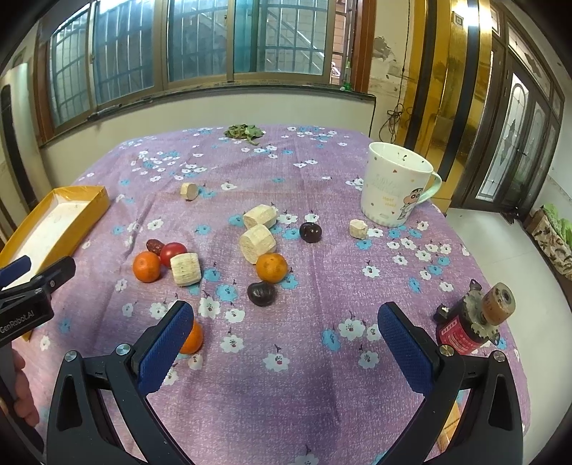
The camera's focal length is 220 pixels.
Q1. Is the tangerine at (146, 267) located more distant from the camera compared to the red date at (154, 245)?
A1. no

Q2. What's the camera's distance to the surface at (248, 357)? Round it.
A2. About 17 cm from the camera.

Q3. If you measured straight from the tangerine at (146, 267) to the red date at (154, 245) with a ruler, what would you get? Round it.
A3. 4 cm

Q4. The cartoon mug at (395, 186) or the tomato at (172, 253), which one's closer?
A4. I'd say the tomato.

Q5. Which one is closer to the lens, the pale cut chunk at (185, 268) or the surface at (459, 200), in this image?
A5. Pretty sure it's the pale cut chunk at (185, 268).

